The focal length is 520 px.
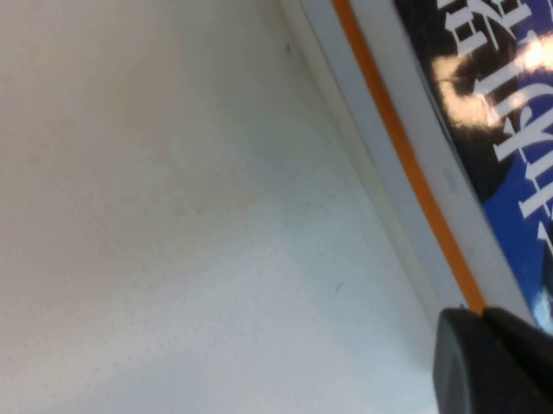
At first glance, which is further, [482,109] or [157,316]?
[157,316]

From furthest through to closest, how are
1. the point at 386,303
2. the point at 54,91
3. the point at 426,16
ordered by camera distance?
the point at 386,303 → the point at 54,91 → the point at 426,16

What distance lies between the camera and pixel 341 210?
0.187m

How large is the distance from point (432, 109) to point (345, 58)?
36mm

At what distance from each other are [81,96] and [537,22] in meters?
0.128

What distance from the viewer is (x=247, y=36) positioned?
0.579ft

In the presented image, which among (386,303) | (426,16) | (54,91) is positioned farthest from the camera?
(386,303)

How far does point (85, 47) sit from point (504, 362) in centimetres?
14.0

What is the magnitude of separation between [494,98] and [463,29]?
1.9 centimetres

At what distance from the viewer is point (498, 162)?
0.432ft

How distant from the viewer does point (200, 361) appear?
0.165 m

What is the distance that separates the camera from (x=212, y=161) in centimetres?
17.0

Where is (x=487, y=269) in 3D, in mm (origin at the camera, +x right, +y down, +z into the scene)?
(57, 15, 140)

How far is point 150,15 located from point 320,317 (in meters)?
0.114

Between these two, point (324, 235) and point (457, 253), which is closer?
point (457, 253)

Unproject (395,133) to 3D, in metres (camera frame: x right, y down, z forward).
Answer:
(0.033, -0.022, 0.142)

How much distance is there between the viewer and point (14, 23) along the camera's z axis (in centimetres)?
15.1

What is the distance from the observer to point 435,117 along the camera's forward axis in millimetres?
127

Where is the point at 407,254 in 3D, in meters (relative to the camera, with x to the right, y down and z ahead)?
(0.045, 0.014, 0.176)

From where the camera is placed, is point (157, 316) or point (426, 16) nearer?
point (426, 16)

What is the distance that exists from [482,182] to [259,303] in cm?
8.1

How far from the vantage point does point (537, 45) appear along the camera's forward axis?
136 millimetres

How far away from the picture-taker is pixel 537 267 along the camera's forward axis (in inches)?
5.35
